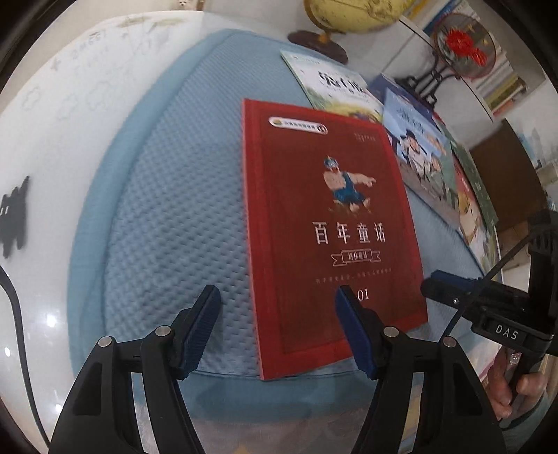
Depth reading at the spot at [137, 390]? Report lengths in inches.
Approximately 3.3 inches.
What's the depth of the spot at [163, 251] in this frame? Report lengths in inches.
Approximately 4.6 inches.
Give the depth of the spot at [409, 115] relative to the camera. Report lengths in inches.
Approximately 10.7 inches.
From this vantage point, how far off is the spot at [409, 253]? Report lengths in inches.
Approximately 5.9 inches.
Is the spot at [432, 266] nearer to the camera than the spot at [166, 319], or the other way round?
The spot at [166, 319].
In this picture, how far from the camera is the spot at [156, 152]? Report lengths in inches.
Approximately 5.2 inches.
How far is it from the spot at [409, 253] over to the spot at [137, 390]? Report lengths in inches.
Approximately 8.7 inches.
